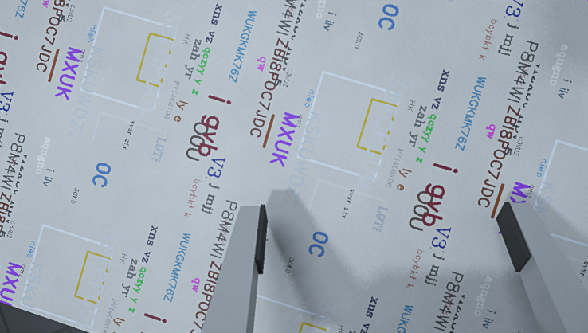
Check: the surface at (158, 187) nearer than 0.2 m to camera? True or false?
True.
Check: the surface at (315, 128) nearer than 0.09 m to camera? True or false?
False.
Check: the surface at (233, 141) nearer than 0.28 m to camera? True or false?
True.
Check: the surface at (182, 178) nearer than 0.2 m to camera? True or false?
True.
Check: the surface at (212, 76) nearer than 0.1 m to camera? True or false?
False.
